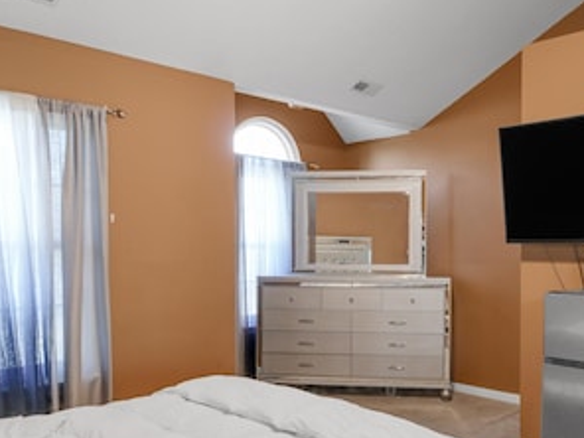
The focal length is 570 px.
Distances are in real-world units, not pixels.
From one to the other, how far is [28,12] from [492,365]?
4.15 m

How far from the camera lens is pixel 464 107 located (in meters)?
4.97

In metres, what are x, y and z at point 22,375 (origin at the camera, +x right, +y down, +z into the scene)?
(-1.46, 0.87, 3.31)

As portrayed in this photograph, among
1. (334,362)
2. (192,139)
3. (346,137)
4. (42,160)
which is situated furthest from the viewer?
(346,137)

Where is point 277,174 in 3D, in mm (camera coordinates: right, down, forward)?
(-107, -401, 5386)

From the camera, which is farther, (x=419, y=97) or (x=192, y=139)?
(x=419, y=97)

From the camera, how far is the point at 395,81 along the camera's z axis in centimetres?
459

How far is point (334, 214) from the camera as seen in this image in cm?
527

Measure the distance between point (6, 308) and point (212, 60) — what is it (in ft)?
6.52

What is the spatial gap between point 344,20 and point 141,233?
1927 millimetres

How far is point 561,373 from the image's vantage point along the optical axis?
2650 mm

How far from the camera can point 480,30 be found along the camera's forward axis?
4.16 m

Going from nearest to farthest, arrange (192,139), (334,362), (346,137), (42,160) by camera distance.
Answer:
(42,160) < (192,139) < (334,362) < (346,137)

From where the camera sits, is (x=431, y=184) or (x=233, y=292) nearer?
(x=233, y=292)

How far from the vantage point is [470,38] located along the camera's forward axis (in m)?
4.23

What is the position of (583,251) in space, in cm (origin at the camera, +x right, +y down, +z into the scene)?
(167, 19, 308)

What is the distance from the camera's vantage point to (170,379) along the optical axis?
12.8 feet

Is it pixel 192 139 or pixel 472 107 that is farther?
pixel 472 107

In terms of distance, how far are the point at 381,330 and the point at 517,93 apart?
2263mm

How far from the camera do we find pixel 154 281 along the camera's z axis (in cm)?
389

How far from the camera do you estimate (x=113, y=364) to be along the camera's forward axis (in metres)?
3.65

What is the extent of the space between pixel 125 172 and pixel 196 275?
84cm

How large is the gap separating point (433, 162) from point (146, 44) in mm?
2713
